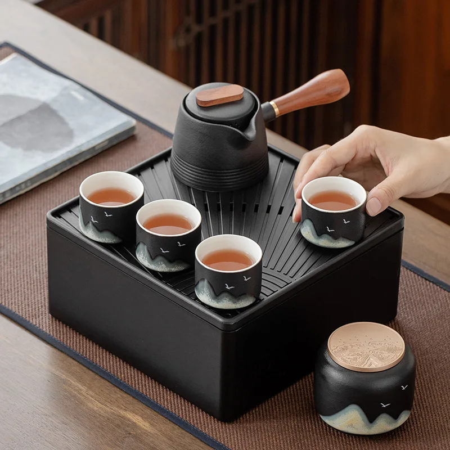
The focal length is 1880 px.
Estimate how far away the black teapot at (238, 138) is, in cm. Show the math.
Edge pixels: (178, 111), (349, 92)
Physical size: about 15.1 cm
Size in pixels = sqrt((349 - 178)^2 + (111 - 92)^2) = 172 px
Depth = focal length * physical size / size in pixels = 1880 * 15.1 / 172 = 165.0 cm
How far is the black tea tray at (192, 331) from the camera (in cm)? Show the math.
Edge pixels: (48, 278), (400, 278)
Physical size: about 29.5 cm
Size in pixels = 400 - 48 = 352 px
Depth = focal length * physical size / size in pixels = 1880 * 29.5 / 352 = 157.6 cm
